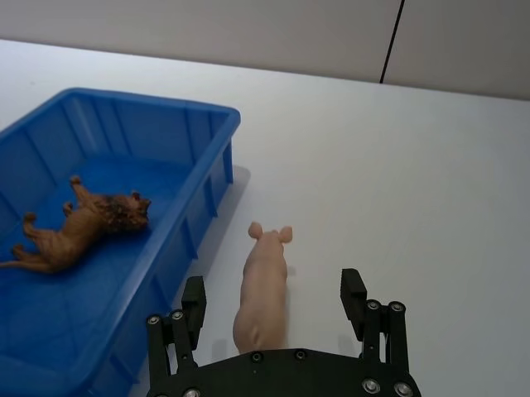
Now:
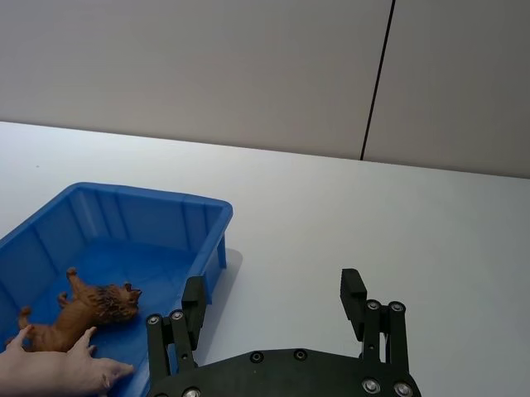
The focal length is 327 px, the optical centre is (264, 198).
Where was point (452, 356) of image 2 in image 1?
[468, 270]
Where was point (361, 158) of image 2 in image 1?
[381, 81]
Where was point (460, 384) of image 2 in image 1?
[475, 294]
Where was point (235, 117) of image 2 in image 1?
[242, 32]
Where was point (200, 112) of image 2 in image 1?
[204, 27]
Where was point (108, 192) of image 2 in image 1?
[104, 98]
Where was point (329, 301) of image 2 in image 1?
[340, 216]
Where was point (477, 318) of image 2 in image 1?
[496, 235]
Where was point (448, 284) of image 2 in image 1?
[467, 203]
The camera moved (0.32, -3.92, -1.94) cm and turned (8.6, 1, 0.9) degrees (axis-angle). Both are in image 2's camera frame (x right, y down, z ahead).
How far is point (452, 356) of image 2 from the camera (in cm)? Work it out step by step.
Same point in image 1: (468, 270)
Lens distortion: small
With the camera's turn undone = (468, 270) rotated by (-8.6, -1, -0.9) degrees = (471, 319)
Parallax in y = 319 - 356 = -37 px
Pixels from centre = 319 - 198 = 121 px
Depth = (focal length × move down - pixels from centre × move ahead) / parallax = (327 × (-3.92) - 121 × (-1.94)) / (-37) = (-1281.84 - (-234.74)) / (-37) = -1047.1 / (-37) = 28.3 cm
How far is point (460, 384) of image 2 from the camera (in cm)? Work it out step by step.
Same point in image 1: (475, 294)
Lens distortion: small
With the camera's turn undone = (475, 294) rotated by (-8.6, -1, -0.9) degrees = (481, 345)
Parallax in y = 345 - 384 = -39 px
Pixels from centre = 345 - 198 = 147 px
Depth = (focal length × move down - pixels from centre × move ahead) / parallax = (327 × (-3.92) - 147 × (-1.94)) / (-39) = (-1281.84 - (-285.18)) / (-39) = -996.66 / (-39) = 25.6 cm
